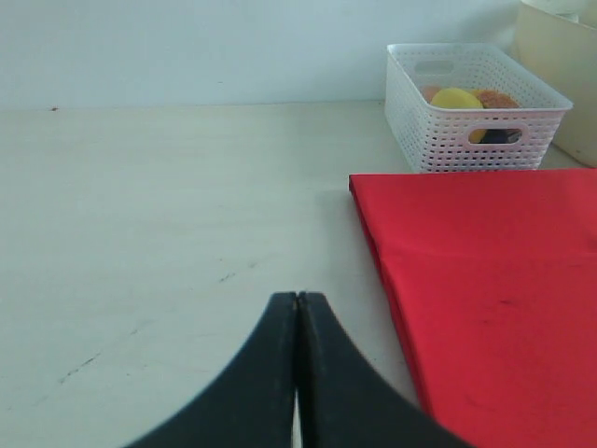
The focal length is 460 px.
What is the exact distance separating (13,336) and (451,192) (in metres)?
0.382

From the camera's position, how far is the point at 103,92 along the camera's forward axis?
25.12 inches

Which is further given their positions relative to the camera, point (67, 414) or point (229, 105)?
point (229, 105)

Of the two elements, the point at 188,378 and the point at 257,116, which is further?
the point at 257,116

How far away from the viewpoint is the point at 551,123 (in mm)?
458

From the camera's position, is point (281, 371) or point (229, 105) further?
point (229, 105)

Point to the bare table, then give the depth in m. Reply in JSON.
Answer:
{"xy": [167, 204], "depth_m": 0.463}

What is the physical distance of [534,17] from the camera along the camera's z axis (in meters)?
0.572

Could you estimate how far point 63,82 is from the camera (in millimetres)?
625

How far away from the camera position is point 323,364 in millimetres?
82

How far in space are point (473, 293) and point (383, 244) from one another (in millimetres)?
76

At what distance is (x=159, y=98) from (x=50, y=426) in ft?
1.545

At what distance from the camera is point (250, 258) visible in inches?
15.76

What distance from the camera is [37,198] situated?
46.8cm

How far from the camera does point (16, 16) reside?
571 mm

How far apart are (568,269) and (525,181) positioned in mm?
115

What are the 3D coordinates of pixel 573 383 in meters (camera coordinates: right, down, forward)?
(0.172, 0.112, 0.288)

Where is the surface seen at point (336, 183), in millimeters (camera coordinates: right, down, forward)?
(43, -22, 500)
